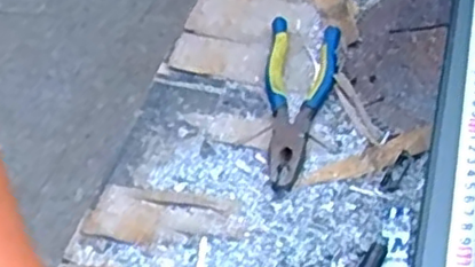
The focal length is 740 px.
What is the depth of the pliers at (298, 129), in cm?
66.7
